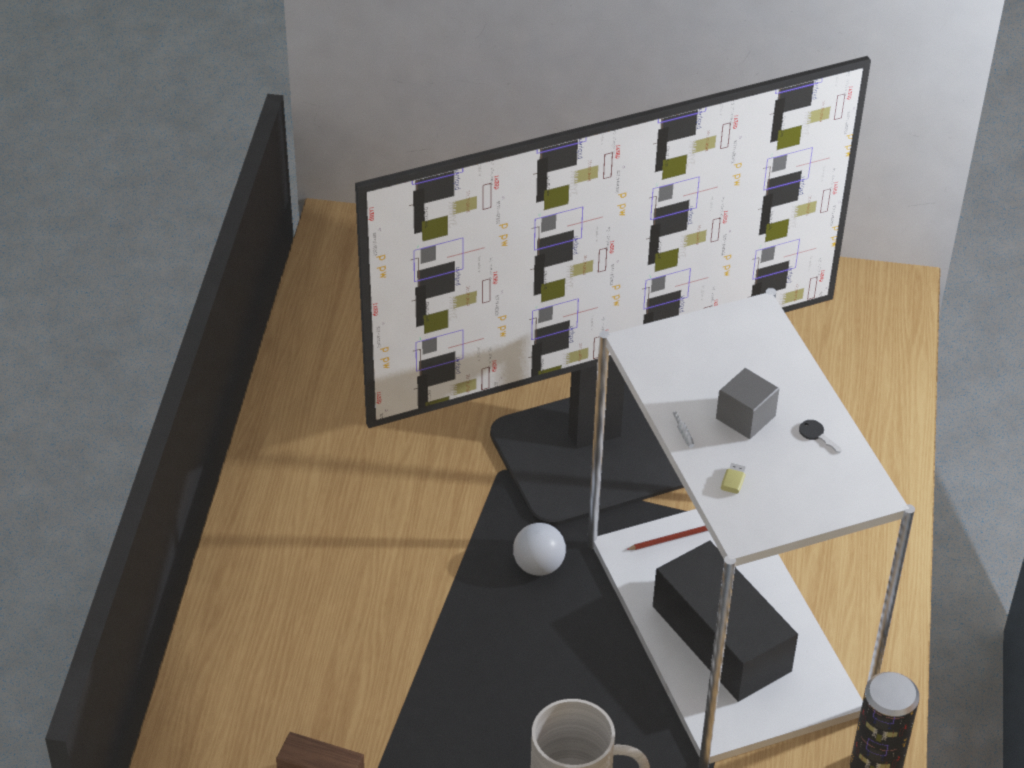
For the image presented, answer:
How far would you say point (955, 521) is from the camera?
3.536 meters

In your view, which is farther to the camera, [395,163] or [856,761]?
[395,163]

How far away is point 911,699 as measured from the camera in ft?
7.404

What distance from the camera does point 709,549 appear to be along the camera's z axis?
2.455 meters

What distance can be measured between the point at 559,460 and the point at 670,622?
263mm

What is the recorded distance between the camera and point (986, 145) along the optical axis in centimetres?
414.2

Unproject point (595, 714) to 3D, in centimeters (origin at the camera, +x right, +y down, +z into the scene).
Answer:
(8.2, 32.6, 229.2)

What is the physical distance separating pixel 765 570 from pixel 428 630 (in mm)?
371

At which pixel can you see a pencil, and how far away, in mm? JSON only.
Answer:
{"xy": [668, 538], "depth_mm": 2542}

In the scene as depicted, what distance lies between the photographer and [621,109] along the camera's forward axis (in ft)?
9.076

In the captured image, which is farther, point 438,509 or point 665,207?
point 438,509

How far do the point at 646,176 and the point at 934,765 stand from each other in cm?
122.7

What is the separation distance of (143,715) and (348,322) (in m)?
0.558

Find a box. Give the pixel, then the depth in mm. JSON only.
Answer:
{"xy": [749, 627], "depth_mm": 2385}

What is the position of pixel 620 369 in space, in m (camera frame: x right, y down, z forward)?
(0.107, -0.014, 2.298)

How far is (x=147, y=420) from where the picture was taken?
11.996 feet

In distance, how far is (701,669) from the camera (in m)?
2.428

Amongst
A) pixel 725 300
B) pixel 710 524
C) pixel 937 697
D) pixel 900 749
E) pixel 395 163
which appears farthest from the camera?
pixel 937 697

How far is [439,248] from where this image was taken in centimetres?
232.0
